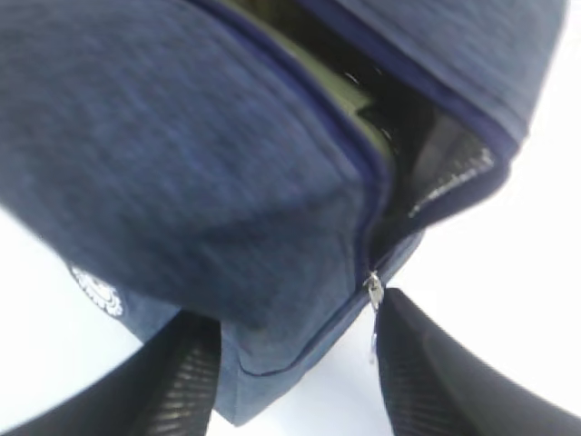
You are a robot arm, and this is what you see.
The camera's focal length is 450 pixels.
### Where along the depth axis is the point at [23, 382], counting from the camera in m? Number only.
0.211

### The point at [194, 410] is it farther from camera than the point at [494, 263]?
no

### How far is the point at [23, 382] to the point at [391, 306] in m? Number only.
0.193

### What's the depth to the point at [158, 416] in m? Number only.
0.070

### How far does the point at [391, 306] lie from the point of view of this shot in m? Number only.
0.105

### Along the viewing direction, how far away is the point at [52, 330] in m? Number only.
0.221

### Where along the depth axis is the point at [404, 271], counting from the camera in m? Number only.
0.237

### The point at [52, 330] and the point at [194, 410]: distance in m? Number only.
0.162

